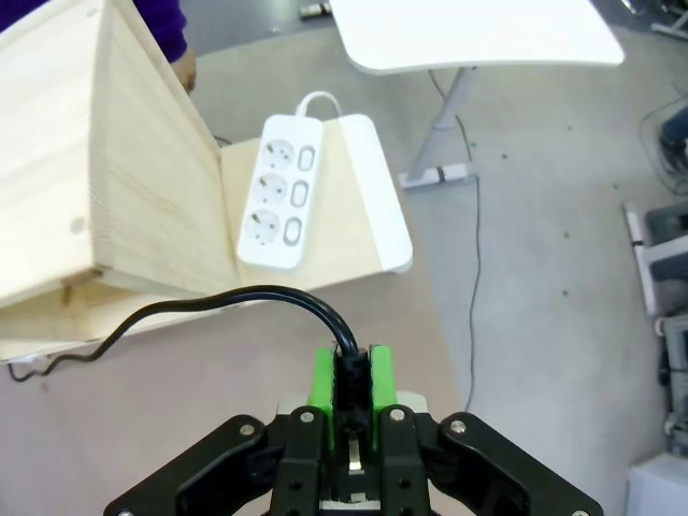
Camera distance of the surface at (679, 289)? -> In camera coordinates, the surface at (679, 289) has a depth of 140.4 cm.
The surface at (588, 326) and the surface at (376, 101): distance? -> The Euclidean distance from the surface at (588, 326) to the surface at (376, 101) measures 127.9 cm.
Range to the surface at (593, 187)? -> The z-distance from the camera to the surface at (593, 187) is 148.4 cm.
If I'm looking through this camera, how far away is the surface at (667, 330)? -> The camera sees the surface at (667, 330) at a depth of 128.0 cm.
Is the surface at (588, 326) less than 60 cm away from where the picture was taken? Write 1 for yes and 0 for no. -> 0
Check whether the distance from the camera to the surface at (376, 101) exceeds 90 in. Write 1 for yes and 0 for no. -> 0
